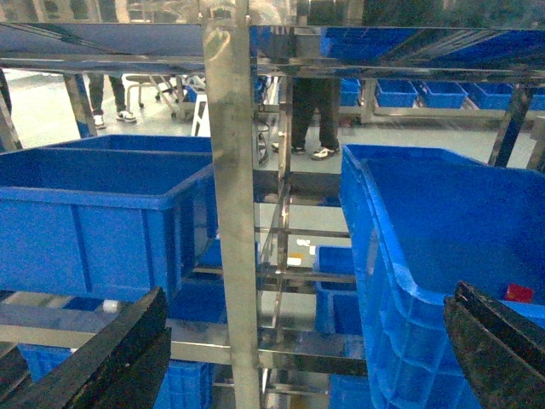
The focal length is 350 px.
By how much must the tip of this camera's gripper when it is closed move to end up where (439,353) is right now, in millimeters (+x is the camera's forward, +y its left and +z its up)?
(190, -126, -96)

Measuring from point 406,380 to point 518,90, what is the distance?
0.91 metres

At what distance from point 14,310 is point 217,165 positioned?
0.43 meters

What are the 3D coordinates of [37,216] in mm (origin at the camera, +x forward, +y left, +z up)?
(475, 336, -4)

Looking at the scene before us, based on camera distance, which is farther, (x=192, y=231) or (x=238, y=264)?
(x=192, y=231)

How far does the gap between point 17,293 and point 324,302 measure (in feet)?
2.27

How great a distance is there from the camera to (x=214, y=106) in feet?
0.96

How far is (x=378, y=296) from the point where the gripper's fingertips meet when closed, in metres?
0.30

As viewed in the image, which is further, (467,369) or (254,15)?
(254,15)

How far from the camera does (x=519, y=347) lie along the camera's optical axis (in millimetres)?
75

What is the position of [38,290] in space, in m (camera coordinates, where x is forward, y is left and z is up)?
(0.524, 0.368, -0.119)

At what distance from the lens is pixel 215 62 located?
0.27 m

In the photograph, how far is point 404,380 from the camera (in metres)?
0.32

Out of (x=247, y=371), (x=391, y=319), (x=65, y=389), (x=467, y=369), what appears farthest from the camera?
(x=247, y=371)

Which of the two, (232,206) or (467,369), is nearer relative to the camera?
(467,369)

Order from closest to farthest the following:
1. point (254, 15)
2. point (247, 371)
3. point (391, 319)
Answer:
point (254, 15), point (391, 319), point (247, 371)

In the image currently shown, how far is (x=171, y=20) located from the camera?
262mm

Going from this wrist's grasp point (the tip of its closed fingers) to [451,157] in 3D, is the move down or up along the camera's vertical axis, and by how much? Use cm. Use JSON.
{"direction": "up", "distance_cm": 18.1}

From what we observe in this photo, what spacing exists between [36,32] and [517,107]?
1110mm

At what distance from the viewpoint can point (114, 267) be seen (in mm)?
494

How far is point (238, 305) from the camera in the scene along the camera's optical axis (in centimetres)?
40.6

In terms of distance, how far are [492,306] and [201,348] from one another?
433 millimetres

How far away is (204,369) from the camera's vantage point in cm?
74.4

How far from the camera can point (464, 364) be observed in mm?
95

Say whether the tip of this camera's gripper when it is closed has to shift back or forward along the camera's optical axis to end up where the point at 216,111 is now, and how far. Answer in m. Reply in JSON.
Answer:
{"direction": "forward", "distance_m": 0.194}

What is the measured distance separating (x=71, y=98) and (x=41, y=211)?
2.431 ft

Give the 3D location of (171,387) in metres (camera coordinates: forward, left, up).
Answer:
(0.735, 0.232, -0.373)
